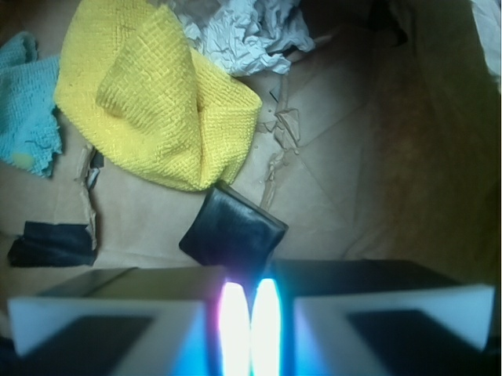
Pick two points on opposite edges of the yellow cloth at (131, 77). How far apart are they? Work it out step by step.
True size ≈ 12.5 cm
Edges: (72, 19), (234, 178)
Apparent size = √((234 - 72)² + (178 - 19)²) = 227 px
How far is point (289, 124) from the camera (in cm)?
14.9
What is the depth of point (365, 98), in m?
0.147
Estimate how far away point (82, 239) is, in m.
0.148
